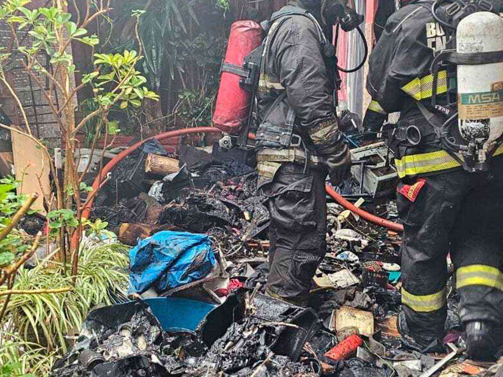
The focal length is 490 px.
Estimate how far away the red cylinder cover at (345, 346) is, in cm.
271.1
